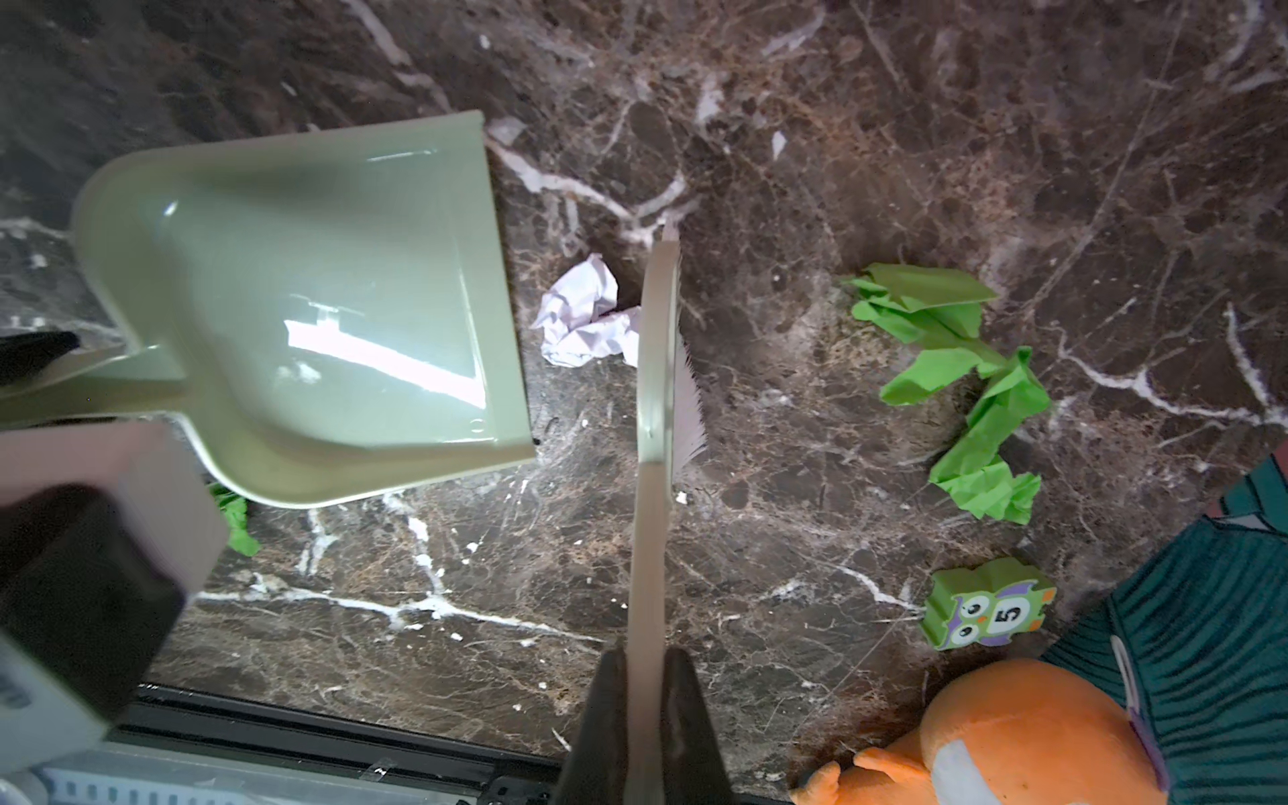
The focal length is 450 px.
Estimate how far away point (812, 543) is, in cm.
26.5
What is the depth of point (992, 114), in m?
0.18
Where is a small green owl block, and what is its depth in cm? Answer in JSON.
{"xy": [986, 605], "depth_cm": 27.5}
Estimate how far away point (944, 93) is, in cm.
17.2
